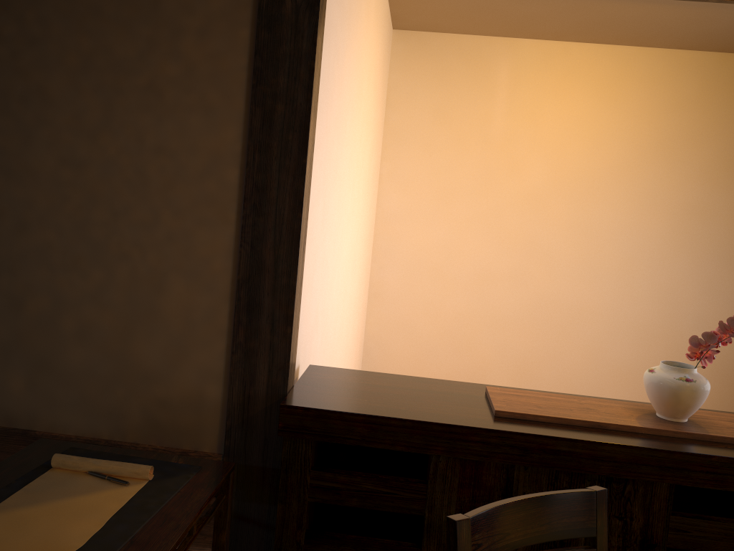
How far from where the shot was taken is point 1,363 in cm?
201

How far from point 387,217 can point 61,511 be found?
4.13 meters

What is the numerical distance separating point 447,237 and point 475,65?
56.8 inches

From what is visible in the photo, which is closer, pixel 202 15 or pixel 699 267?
pixel 202 15

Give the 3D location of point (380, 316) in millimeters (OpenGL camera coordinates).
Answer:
(114, -507, -5471)

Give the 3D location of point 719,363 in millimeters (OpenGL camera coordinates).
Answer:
(2916, -879, -5260)

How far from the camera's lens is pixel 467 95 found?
5.29 metres

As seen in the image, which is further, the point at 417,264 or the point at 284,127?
the point at 417,264

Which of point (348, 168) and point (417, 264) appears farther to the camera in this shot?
point (417, 264)

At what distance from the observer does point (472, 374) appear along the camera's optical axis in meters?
5.44

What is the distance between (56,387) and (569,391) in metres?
4.38

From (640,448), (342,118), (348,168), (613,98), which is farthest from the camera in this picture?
(613,98)

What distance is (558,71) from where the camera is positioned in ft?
17.1

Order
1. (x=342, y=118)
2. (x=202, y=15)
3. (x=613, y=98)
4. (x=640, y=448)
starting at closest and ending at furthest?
(x=640, y=448)
(x=202, y=15)
(x=342, y=118)
(x=613, y=98)

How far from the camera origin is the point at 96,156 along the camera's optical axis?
6.38 ft

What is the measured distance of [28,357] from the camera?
201cm

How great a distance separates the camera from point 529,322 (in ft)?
17.6

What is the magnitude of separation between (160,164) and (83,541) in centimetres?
105

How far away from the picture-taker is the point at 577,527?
144cm

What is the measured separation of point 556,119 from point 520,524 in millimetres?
4398

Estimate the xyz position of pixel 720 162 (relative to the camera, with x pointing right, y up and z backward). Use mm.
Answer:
(2868, 766, -5151)

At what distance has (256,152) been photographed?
189 centimetres

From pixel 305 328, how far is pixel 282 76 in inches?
36.8
